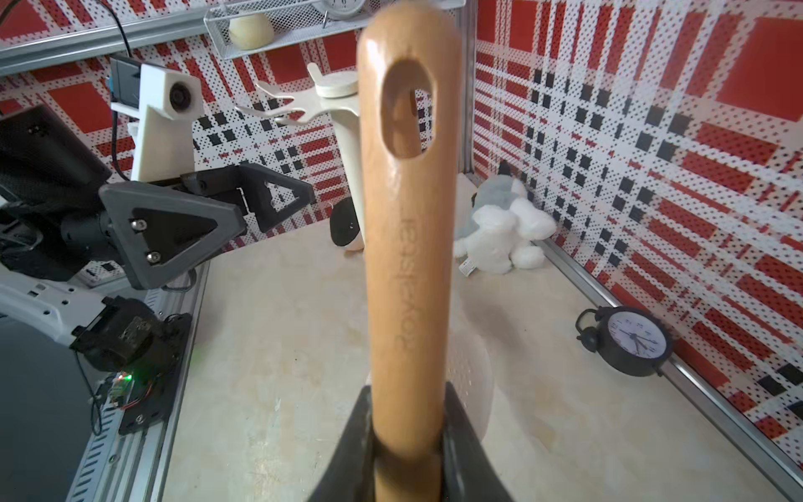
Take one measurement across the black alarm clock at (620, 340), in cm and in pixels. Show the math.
True size: about 9.2 cm
Edge pixels: (606, 362), (641, 311)
Size in the image = sqrt((641 - 606)^2 + (362 - 311)^2) = 62 px
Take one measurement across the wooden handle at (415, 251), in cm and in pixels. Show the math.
True size: about 1.8 cm
Edge pixels: (366, 251), (451, 251)
Size in the image = 451 - 366 = 85 px
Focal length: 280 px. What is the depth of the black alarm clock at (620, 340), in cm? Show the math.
Depth = focal length * true size / size in the image = 280 * 9.2 / 62 = 41.5 cm
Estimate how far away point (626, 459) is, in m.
0.347
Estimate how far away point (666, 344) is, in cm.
39.5
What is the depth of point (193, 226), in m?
0.209
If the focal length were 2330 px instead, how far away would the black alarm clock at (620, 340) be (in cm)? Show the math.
Depth = focal length * true size / size in the image = 2330 * 9.2 / 62 = 345.7 cm
